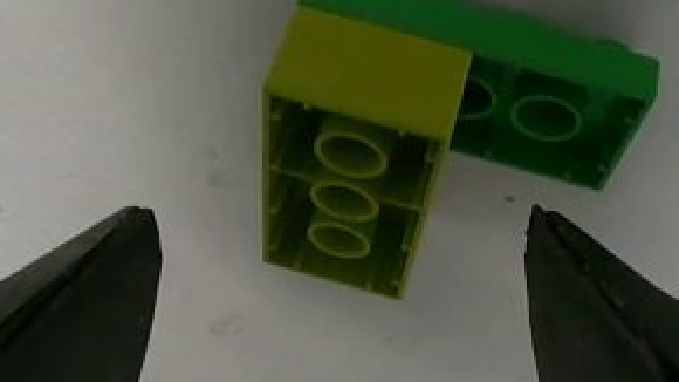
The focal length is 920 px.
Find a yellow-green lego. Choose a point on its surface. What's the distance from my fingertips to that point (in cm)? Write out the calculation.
Where the fingertips would meet: pixel (341, 228), depth ≈ 14.9 cm
Yellow-green lego: pixel (361, 94), depth ≈ 15.2 cm
Forward = object depth - fingertip depth = 15.2 - 14.9 = 0.3 cm
Right of the fingertips ≈ 0.3 cm
Down from the fingertips ≈ -2.2 cm
Distance = √(forward² + right² + down²) = √(0.3² + 0.3² + (-2.2)²) = 2.2 cm
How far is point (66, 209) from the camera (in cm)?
23.4
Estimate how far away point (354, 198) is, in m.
0.18
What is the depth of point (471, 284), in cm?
22.0
